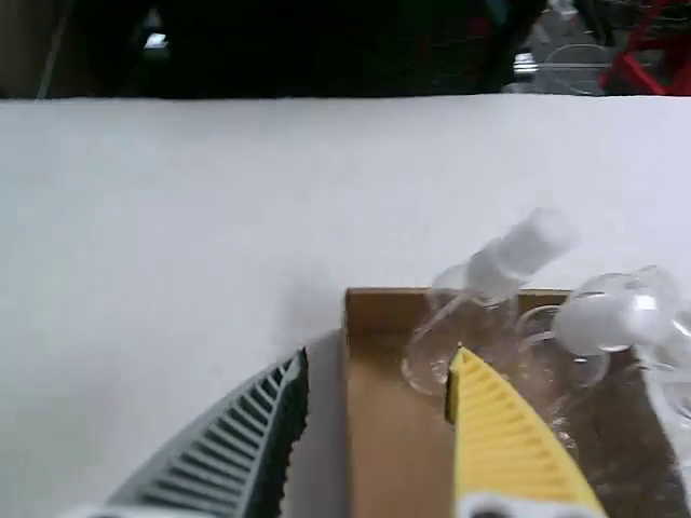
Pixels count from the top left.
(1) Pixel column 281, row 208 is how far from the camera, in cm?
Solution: About 30.6 cm.
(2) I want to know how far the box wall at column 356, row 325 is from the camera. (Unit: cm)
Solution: About 26.5 cm.
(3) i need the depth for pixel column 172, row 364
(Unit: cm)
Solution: About 25.8 cm.
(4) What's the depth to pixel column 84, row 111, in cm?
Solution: About 31.9 cm.
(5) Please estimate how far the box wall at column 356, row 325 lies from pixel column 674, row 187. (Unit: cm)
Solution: About 26.4 cm.
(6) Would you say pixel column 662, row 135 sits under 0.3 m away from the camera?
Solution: No.
